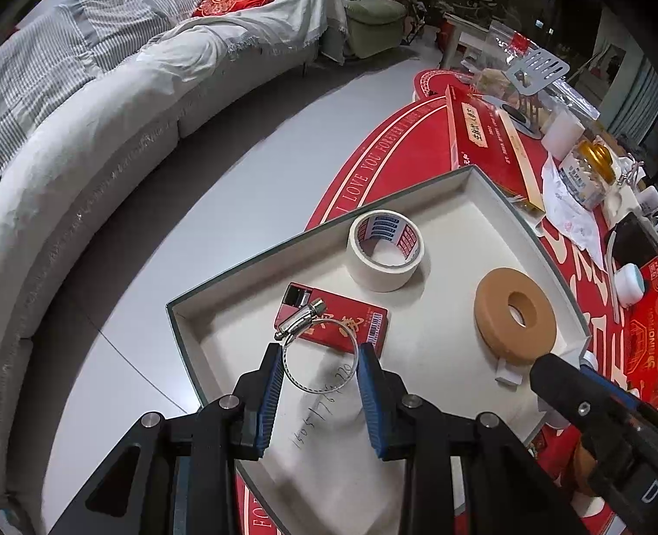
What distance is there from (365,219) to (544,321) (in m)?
0.166

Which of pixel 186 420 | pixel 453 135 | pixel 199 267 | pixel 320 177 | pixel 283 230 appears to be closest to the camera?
pixel 186 420

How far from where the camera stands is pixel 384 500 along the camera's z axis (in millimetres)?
121

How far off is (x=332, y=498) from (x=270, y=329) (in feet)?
0.400

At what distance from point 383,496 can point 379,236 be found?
0.190m

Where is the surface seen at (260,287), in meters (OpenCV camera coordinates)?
(-0.048, 0.014, 0.181)

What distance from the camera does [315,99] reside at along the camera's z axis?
1.085m

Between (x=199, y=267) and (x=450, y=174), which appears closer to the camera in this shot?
(x=450, y=174)

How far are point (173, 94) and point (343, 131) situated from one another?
66.4 cm

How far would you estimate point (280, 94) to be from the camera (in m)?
1.084

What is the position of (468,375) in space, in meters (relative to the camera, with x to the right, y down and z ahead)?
(0.102, 0.076, 0.163)

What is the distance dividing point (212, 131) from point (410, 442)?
3.777ft

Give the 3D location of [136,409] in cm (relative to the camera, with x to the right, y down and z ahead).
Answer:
(-48.4, 35.0, 47.1)

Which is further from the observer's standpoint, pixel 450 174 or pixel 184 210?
pixel 184 210

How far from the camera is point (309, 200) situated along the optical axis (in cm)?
78.8

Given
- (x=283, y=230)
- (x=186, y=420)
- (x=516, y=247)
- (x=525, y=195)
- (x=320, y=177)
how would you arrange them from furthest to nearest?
(x=320, y=177) > (x=283, y=230) > (x=525, y=195) > (x=516, y=247) > (x=186, y=420)

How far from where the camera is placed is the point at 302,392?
15.3 centimetres

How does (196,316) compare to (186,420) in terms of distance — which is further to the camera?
(196,316)

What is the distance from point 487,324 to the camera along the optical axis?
15.9 centimetres

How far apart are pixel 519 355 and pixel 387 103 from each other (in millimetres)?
1357

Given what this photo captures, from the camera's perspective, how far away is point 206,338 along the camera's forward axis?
6.52 inches

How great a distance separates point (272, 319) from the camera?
0.571ft

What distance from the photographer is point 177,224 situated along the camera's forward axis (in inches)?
27.90
